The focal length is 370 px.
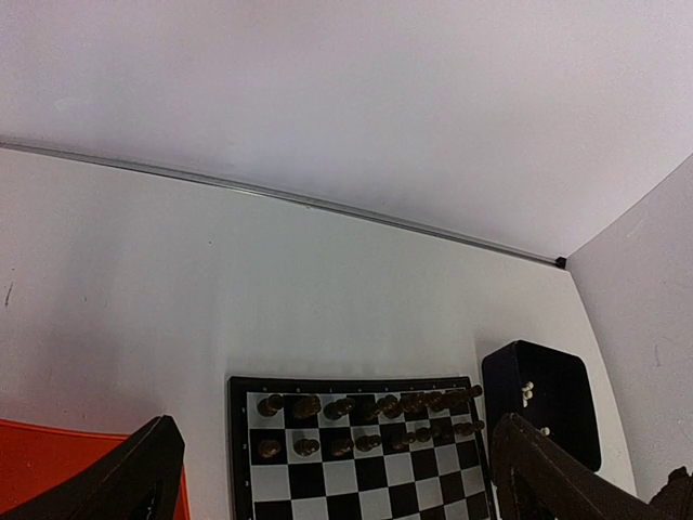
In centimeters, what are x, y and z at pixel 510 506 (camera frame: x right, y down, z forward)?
(4.7, 6.8, 7.6)

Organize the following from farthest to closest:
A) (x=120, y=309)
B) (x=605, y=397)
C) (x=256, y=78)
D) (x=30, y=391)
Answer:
(x=605, y=397)
(x=256, y=78)
(x=120, y=309)
(x=30, y=391)

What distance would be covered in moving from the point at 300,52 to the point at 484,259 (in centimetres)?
44.0

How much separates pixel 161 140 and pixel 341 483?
0.417 m

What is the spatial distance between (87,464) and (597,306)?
0.899 meters

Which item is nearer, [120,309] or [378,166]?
[120,309]

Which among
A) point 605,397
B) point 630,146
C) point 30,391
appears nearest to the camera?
point 30,391

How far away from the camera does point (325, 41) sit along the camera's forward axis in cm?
32.6

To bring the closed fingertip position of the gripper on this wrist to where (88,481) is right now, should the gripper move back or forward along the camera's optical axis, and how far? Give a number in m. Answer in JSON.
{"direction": "back", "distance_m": 0.037}

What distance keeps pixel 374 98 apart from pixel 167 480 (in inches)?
15.74

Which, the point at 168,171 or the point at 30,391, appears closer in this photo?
the point at 30,391

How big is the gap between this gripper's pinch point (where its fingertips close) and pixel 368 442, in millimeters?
239

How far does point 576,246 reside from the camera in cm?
72.5

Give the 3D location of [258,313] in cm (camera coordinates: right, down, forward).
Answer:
(-7.9, 6.0, 36.4)

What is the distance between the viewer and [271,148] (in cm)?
43.5

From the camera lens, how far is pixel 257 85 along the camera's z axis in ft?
1.179

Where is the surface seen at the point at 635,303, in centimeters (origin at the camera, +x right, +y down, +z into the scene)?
(61.6, 10.2, 58.4)

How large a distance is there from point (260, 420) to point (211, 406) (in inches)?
1.77

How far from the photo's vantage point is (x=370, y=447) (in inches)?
11.98

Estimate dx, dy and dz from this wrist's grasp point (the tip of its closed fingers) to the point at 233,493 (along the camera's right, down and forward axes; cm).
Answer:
(-8.2, 13.9, 15.3)

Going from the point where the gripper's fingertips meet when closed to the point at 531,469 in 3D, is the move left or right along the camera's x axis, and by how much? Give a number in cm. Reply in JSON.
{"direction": "right", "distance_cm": 4.7}

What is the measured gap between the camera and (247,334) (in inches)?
13.61

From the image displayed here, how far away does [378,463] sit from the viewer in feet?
1.007

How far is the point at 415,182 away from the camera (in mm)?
512

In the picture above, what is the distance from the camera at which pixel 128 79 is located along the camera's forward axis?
322 millimetres

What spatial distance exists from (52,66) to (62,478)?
1.311ft

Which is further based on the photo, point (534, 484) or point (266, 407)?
point (266, 407)
